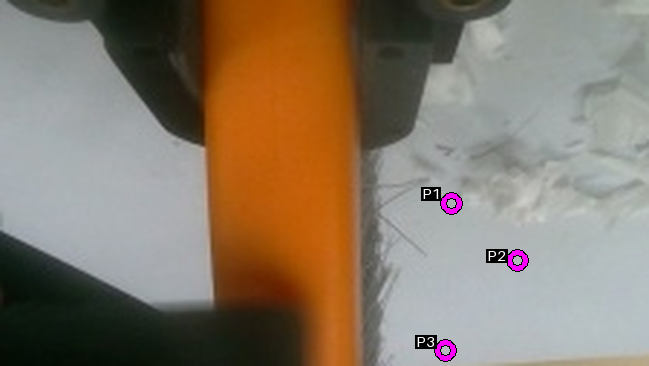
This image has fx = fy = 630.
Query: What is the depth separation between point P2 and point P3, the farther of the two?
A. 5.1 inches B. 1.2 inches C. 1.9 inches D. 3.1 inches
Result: A.
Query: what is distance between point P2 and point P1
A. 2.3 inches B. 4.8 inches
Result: A.
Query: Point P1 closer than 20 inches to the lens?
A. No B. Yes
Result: B.
